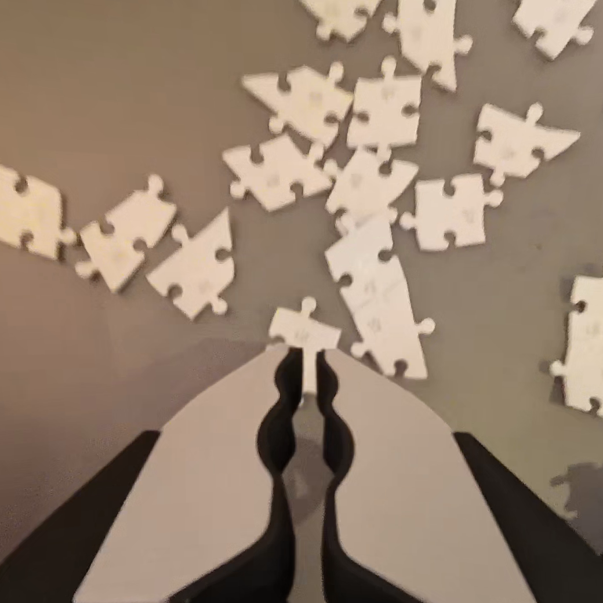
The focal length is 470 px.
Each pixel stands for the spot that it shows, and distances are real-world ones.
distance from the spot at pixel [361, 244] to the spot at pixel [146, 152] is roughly 9 cm
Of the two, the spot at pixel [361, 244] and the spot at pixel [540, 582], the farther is the spot at pixel [361, 244].
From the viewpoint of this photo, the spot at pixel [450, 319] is 19 cm away.
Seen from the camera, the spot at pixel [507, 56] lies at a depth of 21 cm.
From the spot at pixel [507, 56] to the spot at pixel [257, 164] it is 11 cm.
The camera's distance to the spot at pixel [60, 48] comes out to 20 cm.
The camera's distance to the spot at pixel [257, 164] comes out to 20 cm.
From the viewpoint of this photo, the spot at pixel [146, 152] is 20 cm away.
